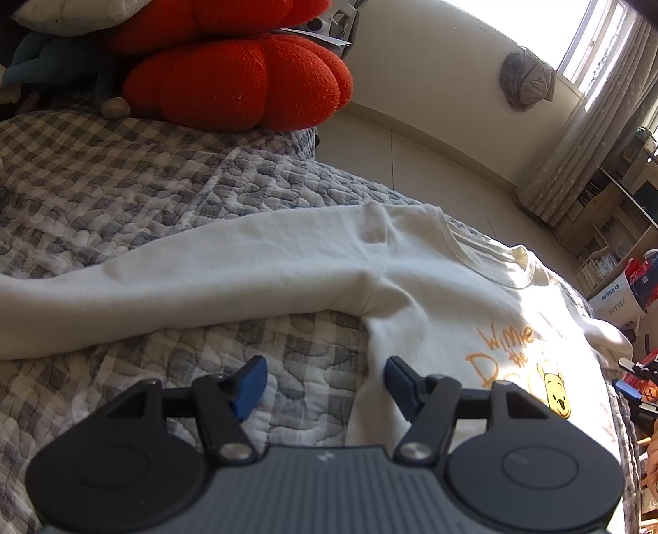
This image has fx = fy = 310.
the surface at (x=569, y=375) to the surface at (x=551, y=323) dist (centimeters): 6.6
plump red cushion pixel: (x=239, y=78)
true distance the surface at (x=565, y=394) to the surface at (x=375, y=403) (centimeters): 21.7
